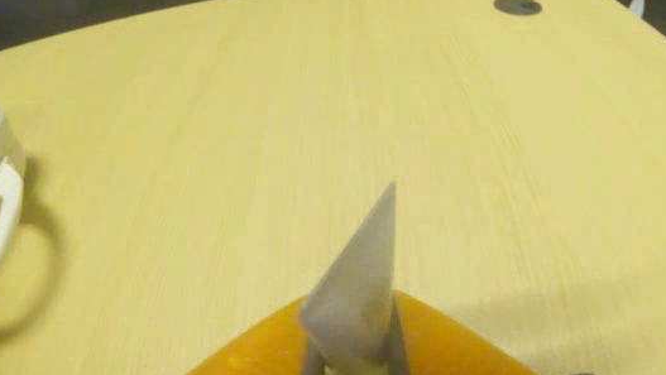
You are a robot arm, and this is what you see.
[request] Given point (496, 66) and point (478, 306), return the one closer to the camera.
[reply] Point (478, 306).
[request] Point (531, 28) or point (627, 239): which one is farther away from the camera?
[reply] Point (531, 28).
[request] Nearer to camera: point (84, 148), or point (63, 13)?
[reply] Point (84, 148).
[request] How far from the camera would you say point (460, 76) is?
[reply] 32.9 centimeters.
[request] How far does point (627, 239) sit from point (84, 148)?
[reply] 42.7 centimeters.
